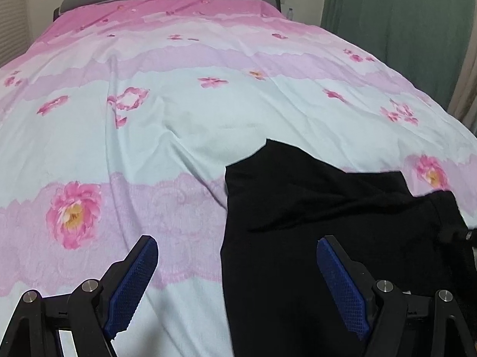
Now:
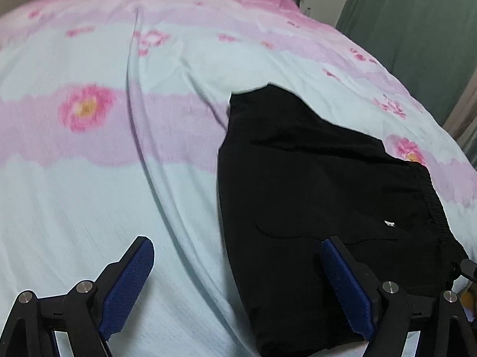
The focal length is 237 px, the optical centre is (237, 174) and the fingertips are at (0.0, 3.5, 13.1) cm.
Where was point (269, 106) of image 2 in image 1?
[270, 173]
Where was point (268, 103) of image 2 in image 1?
[268, 170]
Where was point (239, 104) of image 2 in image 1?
[235, 181]
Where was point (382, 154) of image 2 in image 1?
[401, 199]
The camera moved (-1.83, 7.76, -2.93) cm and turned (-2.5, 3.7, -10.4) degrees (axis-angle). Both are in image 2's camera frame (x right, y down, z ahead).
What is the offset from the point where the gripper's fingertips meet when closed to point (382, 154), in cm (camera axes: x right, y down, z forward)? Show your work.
In image 1: (401, 199)
Lens distortion: too large to triangulate
Depth by eye: about 26.2 cm
Right of the camera: about 18.8 cm
Down from the camera: about -2.7 cm
Offset = (right, down, depth) - fingertips = (18.8, -2.7, 26.2) - (0.0, 3.5, 13.1) = (18.8, -6.2, 13.1) cm
Would closing now pinch that exact spot? no
